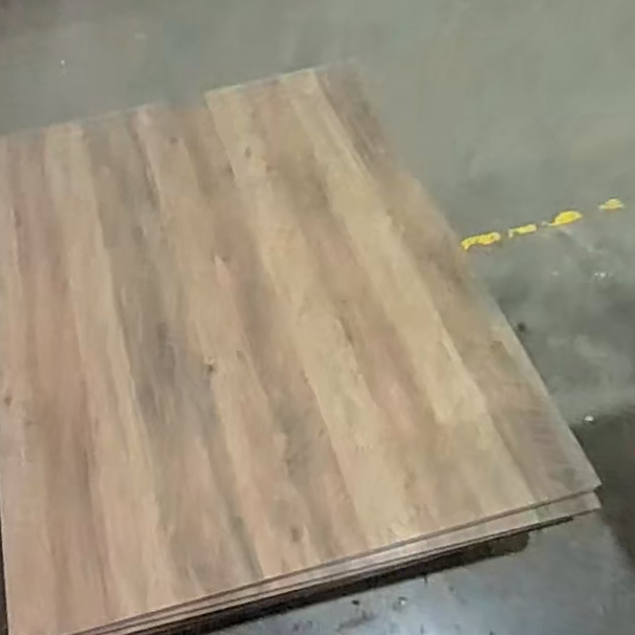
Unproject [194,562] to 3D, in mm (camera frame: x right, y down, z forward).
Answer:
(-242, 479, 1217)

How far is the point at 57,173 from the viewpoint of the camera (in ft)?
5.819

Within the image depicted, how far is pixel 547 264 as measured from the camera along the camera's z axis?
88.59 inches

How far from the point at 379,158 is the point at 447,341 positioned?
600 mm

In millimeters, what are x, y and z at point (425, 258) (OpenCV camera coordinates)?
(274, -149, 1759)

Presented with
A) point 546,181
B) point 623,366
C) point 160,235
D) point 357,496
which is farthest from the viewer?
point 546,181

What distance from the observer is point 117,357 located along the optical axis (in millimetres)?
1469

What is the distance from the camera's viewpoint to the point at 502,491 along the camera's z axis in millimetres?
1356

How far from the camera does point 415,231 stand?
5.818 ft

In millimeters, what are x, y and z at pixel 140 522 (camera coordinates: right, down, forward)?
(-363, 420, 1270)

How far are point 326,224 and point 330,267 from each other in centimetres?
14.6

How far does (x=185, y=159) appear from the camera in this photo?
6.019 ft

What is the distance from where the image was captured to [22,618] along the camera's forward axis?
1.162 m

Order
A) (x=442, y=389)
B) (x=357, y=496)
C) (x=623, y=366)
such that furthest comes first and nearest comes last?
(x=623, y=366), (x=442, y=389), (x=357, y=496)

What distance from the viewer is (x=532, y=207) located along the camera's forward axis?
231.2 cm

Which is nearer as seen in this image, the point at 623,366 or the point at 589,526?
the point at 589,526

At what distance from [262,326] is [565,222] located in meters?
1.254

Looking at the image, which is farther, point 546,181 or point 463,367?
point 546,181

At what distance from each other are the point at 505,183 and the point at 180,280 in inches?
48.33

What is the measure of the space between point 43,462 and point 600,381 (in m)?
1.556

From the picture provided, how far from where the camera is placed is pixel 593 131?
94.34 inches

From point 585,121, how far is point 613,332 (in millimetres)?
824

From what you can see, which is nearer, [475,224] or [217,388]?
[217,388]
